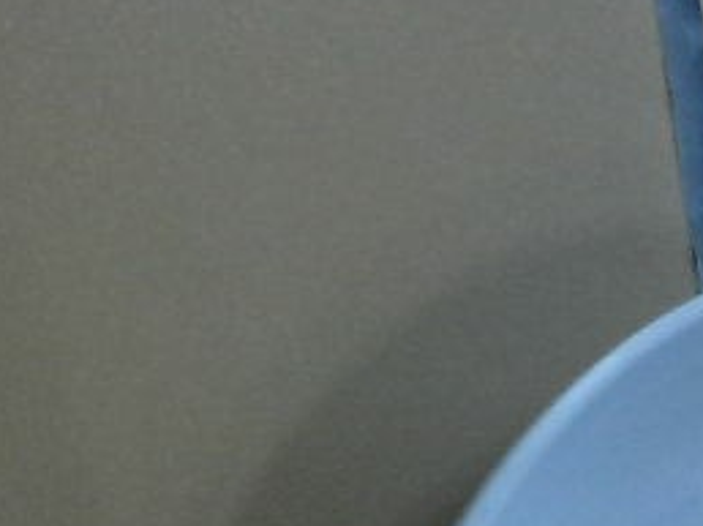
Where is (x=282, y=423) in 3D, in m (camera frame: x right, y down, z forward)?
(-0.010, 0.023, 0.180)

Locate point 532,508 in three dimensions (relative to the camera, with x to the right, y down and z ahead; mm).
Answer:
(25, 35, 180)

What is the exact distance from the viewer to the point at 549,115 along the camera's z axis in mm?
211

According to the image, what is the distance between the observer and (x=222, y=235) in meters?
0.18

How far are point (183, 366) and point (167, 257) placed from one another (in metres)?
0.02

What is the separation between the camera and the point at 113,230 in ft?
0.58

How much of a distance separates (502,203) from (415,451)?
43mm

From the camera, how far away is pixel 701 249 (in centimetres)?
21.9

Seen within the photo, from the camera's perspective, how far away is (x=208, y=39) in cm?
18.8

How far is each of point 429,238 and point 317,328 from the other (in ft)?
0.08

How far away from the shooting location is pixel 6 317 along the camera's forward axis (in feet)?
0.55

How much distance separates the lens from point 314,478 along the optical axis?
7.11 inches

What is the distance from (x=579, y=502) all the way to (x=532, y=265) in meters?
0.04

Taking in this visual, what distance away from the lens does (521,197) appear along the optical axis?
20.6 cm

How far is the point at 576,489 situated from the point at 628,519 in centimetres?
1.2

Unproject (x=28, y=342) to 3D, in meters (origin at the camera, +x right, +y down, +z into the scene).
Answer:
(-0.043, 0.011, 0.168)

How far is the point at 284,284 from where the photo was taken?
0.18 metres
